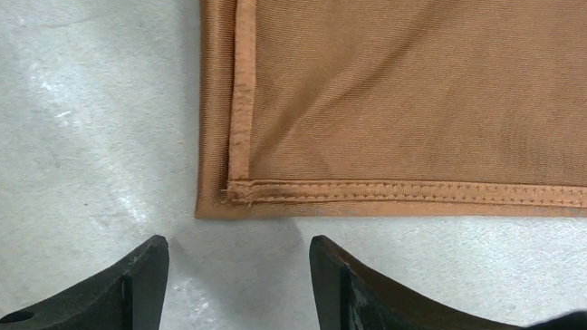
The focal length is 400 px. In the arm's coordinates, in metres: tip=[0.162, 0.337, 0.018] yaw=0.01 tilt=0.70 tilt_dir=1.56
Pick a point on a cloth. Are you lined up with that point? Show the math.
Cloth: pixel (409, 97)
Spot straight below the gripper: (238, 234)
Offset right in the picture ≈ 0.065 m
Offset up in the picture ≈ 0.053 m
Picture right, in the arm's axes = (cos(yaw), sin(yaw)) = (cos(0.01), sin(0.01)) = (1.000, 0.010)
Picture up, in the arm's axes = (-sin(yaw), cos(yaw)) = (-0.010, 1.000)
Move = offset right × picture right + offset up × picture up = 0.065 × (1.000, 0.010) + 0.053 × (-0.010, 1.000) = (0.064, 0.054) m
Target = tip + move = (0.162, 0.337) + (0.064, 0.054) = (0.226, 0.391) m
Length of the move = √(0.064² + 0.054²) = 0.084 m
Lined up (within 0.02 m)? 0.084 ≥ 0.02, so no
